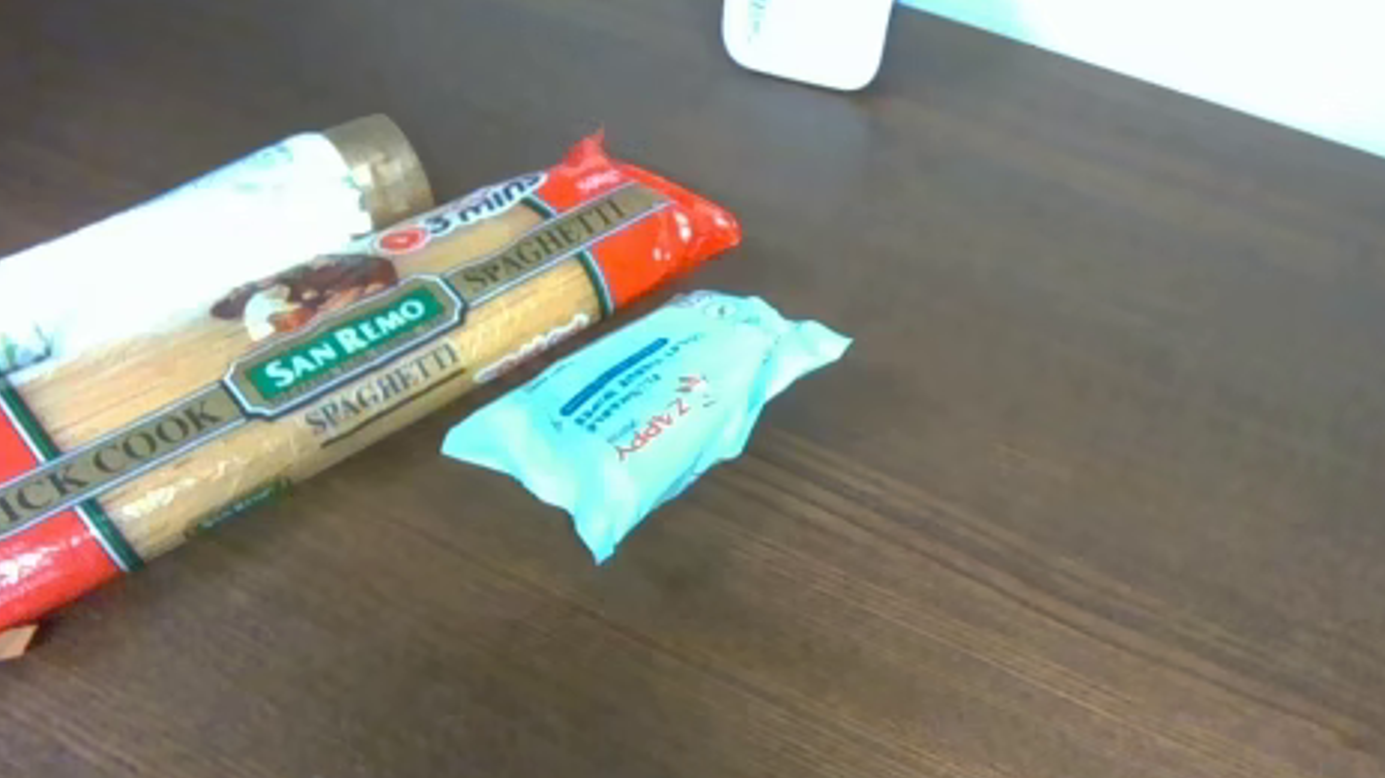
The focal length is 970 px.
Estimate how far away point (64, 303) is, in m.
0.328
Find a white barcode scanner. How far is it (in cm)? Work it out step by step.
Pixel: (839, 28)
Edges: (725, 19), (886, 19)
Size in the image = 886 - 725 = 161 px
True size ≈ 9.0 cm
Distance from the camera = focal length × true size / size in the image = 970 × 9.0 / 161 = 54.2 cm
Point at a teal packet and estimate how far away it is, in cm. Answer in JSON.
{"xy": [635, 414], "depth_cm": 32.5}
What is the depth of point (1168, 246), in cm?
49.4
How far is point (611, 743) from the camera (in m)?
0.287
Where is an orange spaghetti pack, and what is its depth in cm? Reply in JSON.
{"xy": [76, 462], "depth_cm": 28.9}
